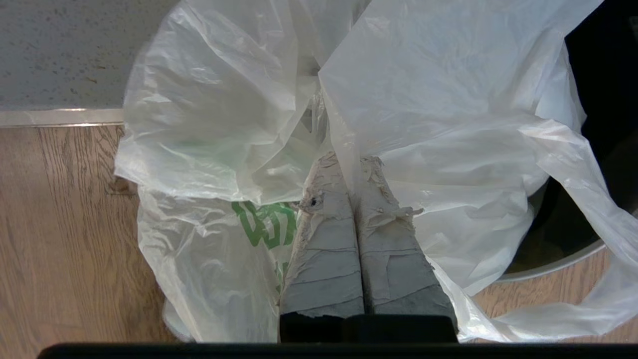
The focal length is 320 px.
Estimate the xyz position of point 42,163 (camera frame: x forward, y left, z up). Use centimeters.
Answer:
(63.4, 55.2, 3.2)

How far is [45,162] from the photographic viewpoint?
2.074 feet

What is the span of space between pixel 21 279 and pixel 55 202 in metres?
0.228

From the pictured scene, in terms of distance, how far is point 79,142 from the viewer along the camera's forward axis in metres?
0.607

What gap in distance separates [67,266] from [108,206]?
18.9cm

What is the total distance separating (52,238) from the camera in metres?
0.666

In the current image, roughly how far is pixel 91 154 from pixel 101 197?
8.3 centimetres

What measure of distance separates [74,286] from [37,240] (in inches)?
4.87

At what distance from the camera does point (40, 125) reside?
0.621 metres

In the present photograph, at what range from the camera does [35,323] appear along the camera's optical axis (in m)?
0.739

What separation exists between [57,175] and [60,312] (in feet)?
1.058

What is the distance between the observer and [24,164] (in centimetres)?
64.4

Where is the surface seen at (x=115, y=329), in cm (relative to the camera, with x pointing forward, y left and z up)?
(69.4, 44.6, -32.6)

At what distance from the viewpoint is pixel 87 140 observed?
0.601m

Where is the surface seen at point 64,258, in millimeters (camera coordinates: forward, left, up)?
(671, 539, -166)

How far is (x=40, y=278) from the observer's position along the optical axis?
69.7 cm

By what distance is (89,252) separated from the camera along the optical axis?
2.146 ft
